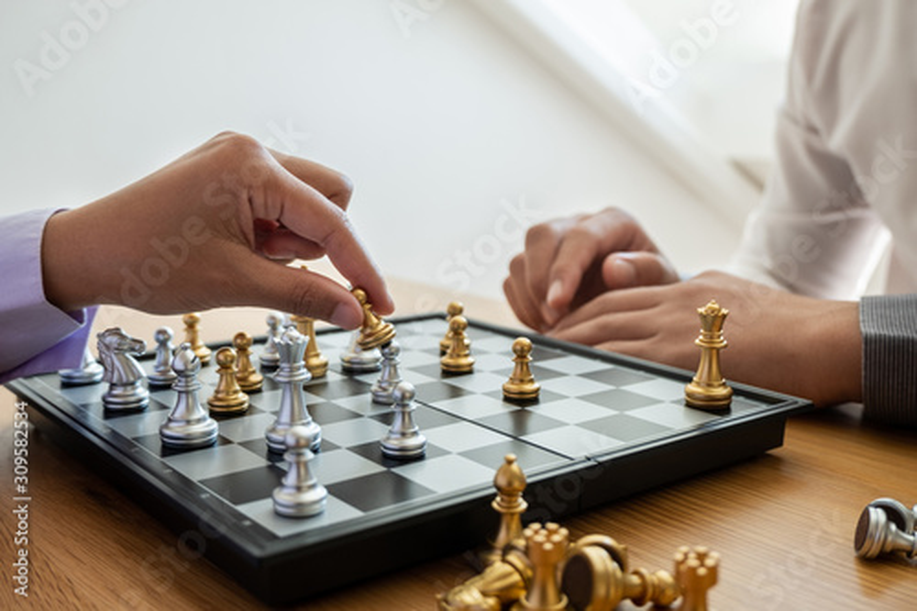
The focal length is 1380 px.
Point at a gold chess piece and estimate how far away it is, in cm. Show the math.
Location: (611, 577)
Edges: (563, 566), (677, 595)
Size in pixels = sqrt((677 - 563)^2 + (595 - 566)^2) = 118 px
True size: about 4.0 cm
Distance from the camera = focal length * true size / size in pixels = 1380 * 4.0 / 118 = 46.8 cm
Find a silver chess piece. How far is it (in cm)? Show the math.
Location: (292, 391)
Edges: (283, 450), (292, 327)
Size in pixels = sqrt((292 - 283)^2 + (450 - 327)^2) = 123 px
True size: about 5.4 cm
Distance from the camera = focal length * true size / size in pixels = 1380 * 5.4 / 123 = 60.6 cm
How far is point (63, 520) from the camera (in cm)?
56.2
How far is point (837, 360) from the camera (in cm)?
72.6
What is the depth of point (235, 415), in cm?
64.3
